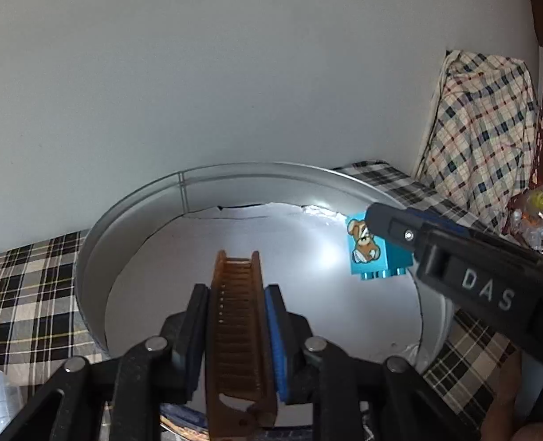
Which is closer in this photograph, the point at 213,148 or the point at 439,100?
the point at 213,148

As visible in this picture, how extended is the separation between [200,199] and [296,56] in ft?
0.789

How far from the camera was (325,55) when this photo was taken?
1.151ft

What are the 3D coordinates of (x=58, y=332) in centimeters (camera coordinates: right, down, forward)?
(-17.0, 9.3, 15.6)

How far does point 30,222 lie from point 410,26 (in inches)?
28.99

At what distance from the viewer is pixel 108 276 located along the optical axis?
192 millimetres

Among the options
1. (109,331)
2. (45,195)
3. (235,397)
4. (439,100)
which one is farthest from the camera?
(439,100)

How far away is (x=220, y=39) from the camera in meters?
0.270

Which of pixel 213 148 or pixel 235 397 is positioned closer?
pixel 235 397

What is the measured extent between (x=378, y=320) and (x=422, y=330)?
0.038m

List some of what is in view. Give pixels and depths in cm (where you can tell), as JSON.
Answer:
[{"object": "checked pillow", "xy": [479, 130]}, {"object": "round metal tray", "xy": [138, 210], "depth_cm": 23.4}, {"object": "brown comb", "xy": [238, 321], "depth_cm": 10.7}]

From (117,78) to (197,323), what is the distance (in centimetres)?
28.1

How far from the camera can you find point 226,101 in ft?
1.036

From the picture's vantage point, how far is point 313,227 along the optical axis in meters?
0.295

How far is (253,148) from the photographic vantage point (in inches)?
14.59

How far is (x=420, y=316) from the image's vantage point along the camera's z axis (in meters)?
0.179

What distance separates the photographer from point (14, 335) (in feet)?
0.453

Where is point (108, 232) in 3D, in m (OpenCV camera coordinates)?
(-0.134, 0.010, 0.195)
